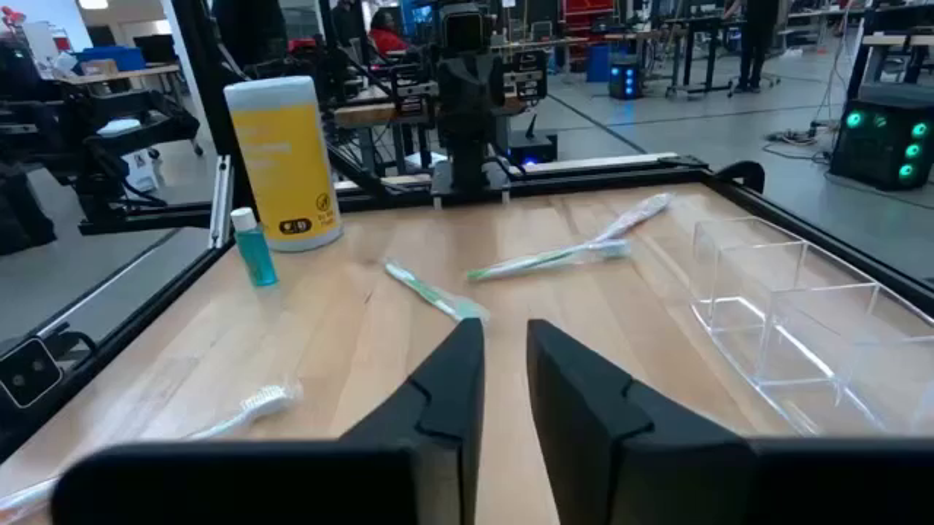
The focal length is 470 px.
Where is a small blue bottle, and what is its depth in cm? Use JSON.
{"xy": [248, 231], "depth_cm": 52.2}
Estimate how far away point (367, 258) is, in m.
0.59
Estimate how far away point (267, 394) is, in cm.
35.7
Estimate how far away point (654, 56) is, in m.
6.00
